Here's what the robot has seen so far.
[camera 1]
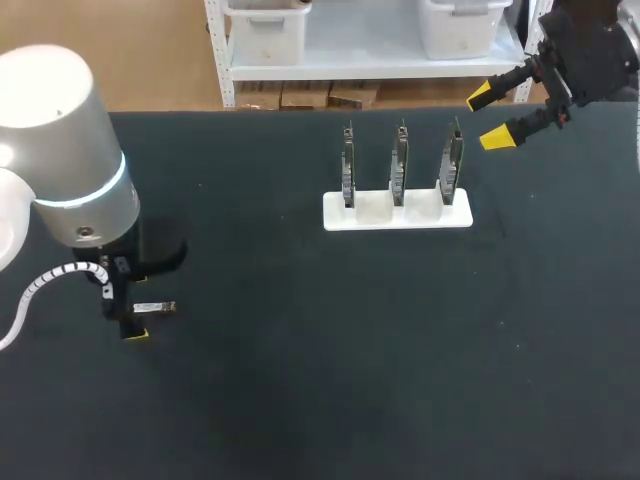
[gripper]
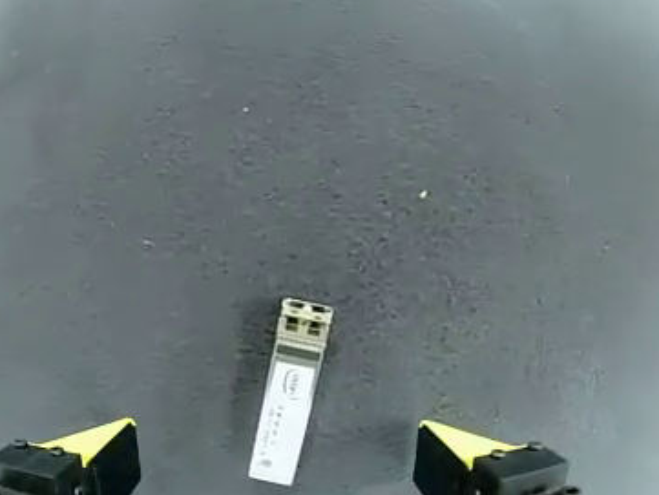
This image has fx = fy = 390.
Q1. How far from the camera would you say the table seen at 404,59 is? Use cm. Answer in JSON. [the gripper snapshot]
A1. {"estimate_cm": 11.0}

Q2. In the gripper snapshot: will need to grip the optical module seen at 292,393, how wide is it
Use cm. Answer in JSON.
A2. {"estimate_cm": 1.4}

